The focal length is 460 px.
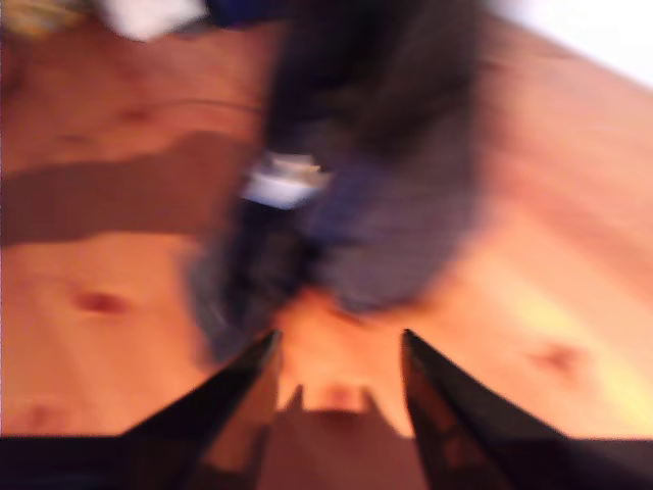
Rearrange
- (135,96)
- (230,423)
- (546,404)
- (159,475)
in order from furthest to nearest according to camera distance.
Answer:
(135,96) > (546,404) > (230,423) > (159,475)

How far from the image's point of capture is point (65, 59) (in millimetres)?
560

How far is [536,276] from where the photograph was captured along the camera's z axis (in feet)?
1.14

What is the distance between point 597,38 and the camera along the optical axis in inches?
19.54

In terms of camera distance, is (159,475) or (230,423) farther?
(230,423)

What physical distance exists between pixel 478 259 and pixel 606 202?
5.02 inches

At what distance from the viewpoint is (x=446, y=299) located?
0.34 m

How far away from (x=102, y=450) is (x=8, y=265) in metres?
0.40

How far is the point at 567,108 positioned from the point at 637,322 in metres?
0.24

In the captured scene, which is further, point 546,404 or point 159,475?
point 546,404

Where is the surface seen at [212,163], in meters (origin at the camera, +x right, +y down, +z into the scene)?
(-0.113, -0.077, 0.437)

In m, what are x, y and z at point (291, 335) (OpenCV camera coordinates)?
(-0.029, 0.064, 0.326)

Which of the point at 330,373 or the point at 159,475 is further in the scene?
the point at 330,373

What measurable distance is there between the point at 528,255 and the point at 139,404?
0.972 feet

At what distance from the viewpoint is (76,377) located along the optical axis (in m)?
0.32

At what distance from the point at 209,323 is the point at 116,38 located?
443 millimetres

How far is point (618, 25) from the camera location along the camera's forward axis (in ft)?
1.54

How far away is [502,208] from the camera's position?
0.39m

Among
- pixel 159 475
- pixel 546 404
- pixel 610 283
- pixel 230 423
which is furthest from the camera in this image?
pixel 610 283

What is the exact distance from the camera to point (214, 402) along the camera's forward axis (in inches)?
3.51

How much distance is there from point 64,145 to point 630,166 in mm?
530

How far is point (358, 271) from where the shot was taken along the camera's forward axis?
350 mm

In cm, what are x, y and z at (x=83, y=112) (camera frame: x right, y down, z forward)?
(-26.4, -14.0, 49.4)
